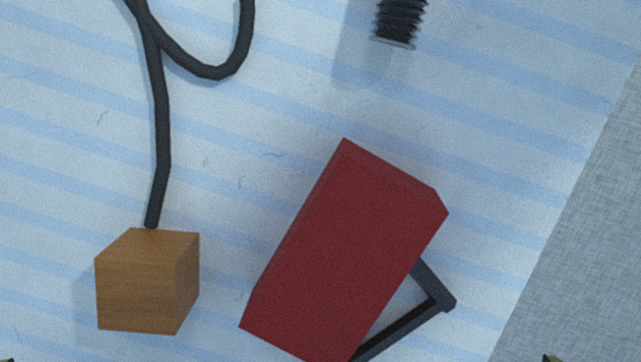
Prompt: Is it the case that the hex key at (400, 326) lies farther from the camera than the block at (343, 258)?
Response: Yes

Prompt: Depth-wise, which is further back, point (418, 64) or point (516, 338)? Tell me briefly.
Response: The more distant is point (516, 338).

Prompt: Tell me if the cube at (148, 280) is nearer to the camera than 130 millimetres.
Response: No

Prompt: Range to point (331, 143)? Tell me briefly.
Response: It's roughly 206 millimetres from the lens.

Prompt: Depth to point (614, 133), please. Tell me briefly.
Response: Roughly 812 millimetres.

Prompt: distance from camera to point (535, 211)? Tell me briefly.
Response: About 209 millimetres from the camera.

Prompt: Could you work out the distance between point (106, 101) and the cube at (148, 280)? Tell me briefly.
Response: Approximately 80 millimetres.

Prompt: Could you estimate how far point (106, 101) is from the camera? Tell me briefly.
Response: It's 206 millimetres away.

